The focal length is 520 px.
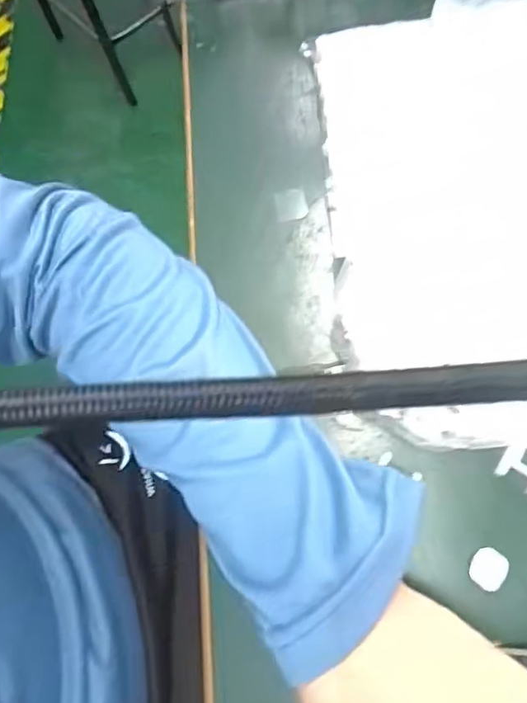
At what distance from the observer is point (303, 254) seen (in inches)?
12.47

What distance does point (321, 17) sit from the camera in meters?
0.388

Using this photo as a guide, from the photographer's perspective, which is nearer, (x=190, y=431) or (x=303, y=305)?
(x=190, y=431)

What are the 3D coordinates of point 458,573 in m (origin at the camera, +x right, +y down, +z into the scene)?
(0.095, 0.103, 0.259)

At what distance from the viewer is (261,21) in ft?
1.283

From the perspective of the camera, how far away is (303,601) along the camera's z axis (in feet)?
0.685

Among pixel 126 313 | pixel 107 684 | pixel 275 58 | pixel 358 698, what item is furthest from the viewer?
pixel 275 58

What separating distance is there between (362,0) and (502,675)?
0.441 m

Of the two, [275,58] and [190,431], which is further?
[275,58]

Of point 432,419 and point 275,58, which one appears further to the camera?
point 275,58

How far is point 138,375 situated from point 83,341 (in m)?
0.035

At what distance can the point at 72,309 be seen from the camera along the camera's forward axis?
0.856 feet

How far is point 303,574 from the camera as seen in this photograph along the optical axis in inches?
8.32

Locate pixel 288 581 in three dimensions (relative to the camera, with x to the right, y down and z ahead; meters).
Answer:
(0.011, 0.084, 0.213)

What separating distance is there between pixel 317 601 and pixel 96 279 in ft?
0.555

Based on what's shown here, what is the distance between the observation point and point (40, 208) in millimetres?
266

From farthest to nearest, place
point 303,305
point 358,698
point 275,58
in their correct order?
point 275,58, point 303,305, point 358,698

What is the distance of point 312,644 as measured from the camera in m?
0.206

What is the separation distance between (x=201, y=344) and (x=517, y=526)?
17.9cm

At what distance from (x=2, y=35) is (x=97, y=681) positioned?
69.06 inches

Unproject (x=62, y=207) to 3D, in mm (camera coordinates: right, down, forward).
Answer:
(-103, -77, 271)

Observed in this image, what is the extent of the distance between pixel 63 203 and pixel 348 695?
0.835 feet

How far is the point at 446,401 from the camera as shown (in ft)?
0.900
